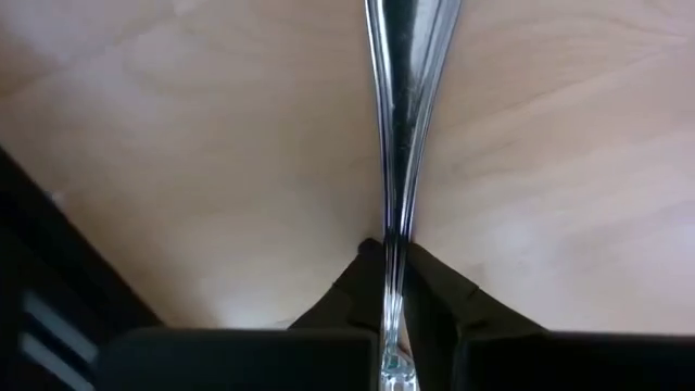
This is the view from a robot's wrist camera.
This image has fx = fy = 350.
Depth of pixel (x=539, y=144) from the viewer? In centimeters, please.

9.0 cm

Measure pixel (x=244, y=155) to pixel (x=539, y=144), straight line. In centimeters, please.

7.6 cm

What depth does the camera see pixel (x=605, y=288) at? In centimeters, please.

11.6 cm

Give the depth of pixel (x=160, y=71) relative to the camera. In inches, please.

3.1 in

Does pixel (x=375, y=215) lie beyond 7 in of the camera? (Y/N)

N

